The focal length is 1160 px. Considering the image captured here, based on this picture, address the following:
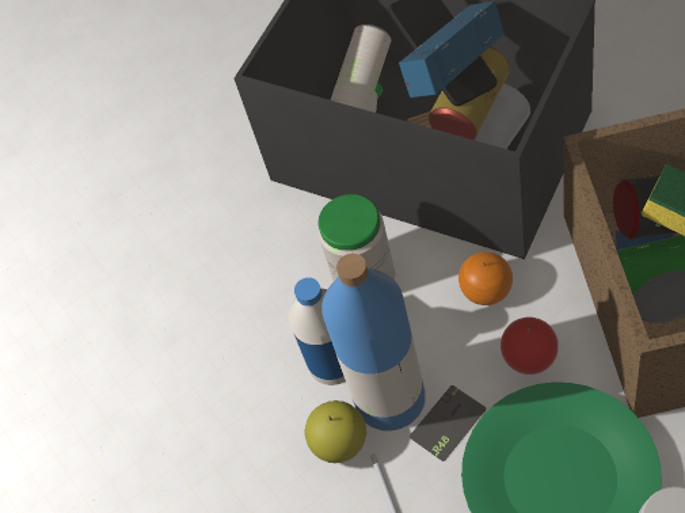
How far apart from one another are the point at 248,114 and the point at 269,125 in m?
0.030

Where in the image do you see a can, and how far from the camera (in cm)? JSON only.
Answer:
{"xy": [362, 67], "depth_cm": 156.9}

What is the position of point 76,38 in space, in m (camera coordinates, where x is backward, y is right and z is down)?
(-1.846, -0.423, -0.346)

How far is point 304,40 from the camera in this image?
5.186ft

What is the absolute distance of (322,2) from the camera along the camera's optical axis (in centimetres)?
159.5

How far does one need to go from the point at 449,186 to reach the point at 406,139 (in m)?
0.090

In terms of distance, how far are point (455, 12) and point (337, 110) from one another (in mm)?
266

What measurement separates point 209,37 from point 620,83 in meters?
0.632

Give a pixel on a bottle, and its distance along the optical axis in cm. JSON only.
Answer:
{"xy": [314, 333], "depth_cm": 133.9}

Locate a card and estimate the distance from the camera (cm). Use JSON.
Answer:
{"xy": [448, 422], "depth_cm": 139.5}

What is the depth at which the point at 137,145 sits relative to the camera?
170.7cm

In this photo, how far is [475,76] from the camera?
57.12 inches

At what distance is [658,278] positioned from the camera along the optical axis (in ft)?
4.547

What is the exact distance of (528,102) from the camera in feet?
5.114

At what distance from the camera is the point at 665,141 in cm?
140.4

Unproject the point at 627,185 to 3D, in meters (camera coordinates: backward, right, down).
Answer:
(-1.395, 0.345, -0.086)

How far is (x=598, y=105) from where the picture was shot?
5.289 feet
